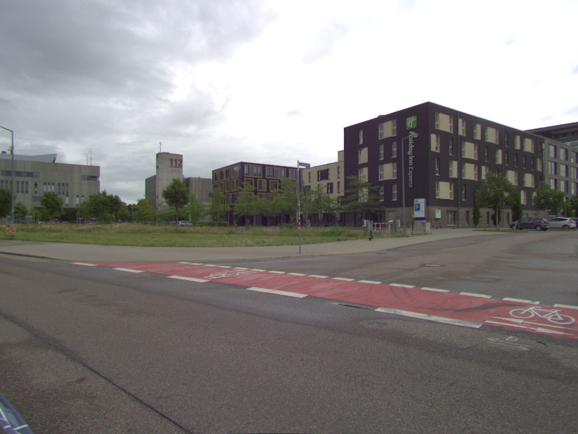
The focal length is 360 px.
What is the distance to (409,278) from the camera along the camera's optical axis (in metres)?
8.52

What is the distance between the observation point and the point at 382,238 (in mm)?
25223

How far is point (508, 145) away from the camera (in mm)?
60119

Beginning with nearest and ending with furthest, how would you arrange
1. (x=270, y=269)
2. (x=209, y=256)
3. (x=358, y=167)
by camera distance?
(x=270, y=269) → (x=209, y=256) → (x=358, y=167)

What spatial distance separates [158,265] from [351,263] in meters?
6.29

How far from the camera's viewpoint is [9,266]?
12.2m

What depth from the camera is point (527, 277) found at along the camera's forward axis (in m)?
8.48

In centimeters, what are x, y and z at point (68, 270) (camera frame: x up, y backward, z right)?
(-162, -1109, -693)

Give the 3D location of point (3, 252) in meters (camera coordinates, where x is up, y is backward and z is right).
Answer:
(-1.69, -16.85, -13.69)

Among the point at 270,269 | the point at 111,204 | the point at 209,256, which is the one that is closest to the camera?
the point at 270,269

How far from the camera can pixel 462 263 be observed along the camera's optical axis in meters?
11.3

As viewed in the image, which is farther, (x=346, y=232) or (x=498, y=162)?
(x=498, y=162)

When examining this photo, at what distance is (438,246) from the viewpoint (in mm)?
19361

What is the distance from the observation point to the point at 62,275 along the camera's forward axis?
10041 mm

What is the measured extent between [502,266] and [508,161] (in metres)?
58.8

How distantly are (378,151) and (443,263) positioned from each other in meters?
45.3

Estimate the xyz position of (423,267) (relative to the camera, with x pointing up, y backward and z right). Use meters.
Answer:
(-1.36, -10.13, 3.73)

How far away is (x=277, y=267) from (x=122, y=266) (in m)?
5.40

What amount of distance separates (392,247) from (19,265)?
52.9 ft

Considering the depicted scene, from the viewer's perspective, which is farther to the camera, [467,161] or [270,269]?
[467,161]

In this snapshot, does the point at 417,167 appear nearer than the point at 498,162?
Yes

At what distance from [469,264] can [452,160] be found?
4412 cm

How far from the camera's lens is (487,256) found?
1389cm
